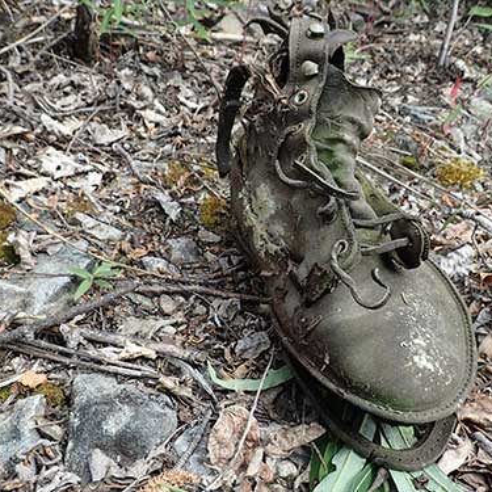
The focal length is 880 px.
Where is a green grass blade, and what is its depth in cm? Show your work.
Pixel: (252, 383)
Edges: (213, 381), (291, 378)
Apparent span = sqrt((291 - 213)^2 + (381 - 378)^2) = 78 px
True span ≈ 4.8 cm
Distance = focal length * true span / apparent span = 880 * 4.8 / 78 = 54.2 cm
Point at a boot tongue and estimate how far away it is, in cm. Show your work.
Pixel: (345, 133)
Edges: (337, 68), (352, 217)
Apparent span = sqrt((352 - 337)^2 + (217 - 68)^2) = 150 px
True span ≈ 9.5 cm
Distance = focal length * true span / apparent span = 880 * 9.5 / 150 = 55.7 cm
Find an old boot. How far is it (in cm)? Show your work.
Pixel: (343, 249)
Edges: (260, 21), (425, 462)
Apparent span = sqrt((425 - 260)^2 + (462 - 21)^2) = 471 px
True span ≈ 27.9 cm
Distance = focal length * true span / apparent span = 880 * 27.9 / 471 = 52.1 cm
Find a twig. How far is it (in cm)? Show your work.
Pixel: (82, 362)
Edges: (1, 345), (158, 378)
Apparent span = sqrt((158 - 1)^2 + (378 - 345)^2) = 160 px
True span ≈ 9.3 cm
Distance = focal length * true span / apparent span = 880 * 9.3 / 160 = 51.2 cm
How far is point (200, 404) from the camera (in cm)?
51.8
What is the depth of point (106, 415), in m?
0.491
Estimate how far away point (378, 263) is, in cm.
52.0
